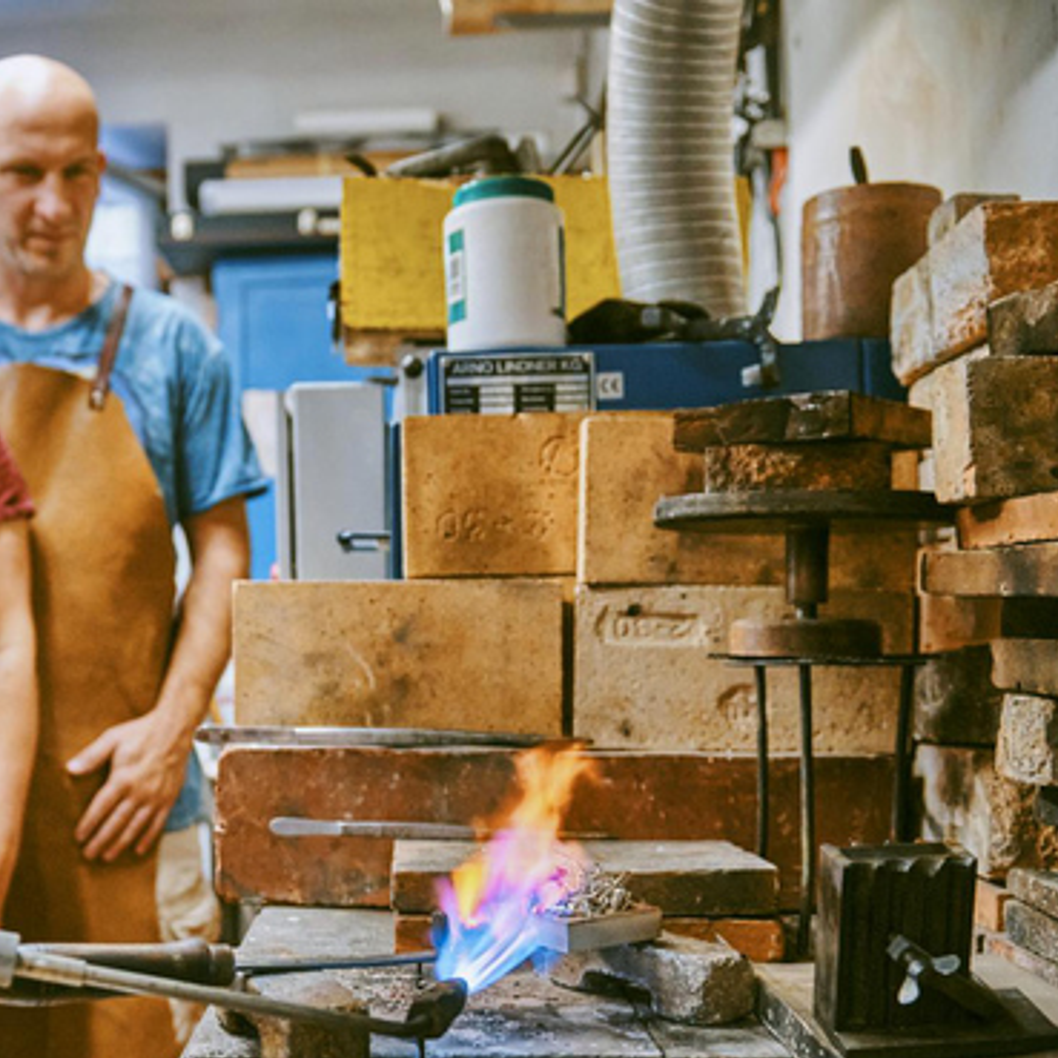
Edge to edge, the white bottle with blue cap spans 0.11 m.
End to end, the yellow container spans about 0.29 m.
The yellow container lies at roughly 2.03 m from the camera.
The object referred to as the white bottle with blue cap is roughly 0.15 m long.
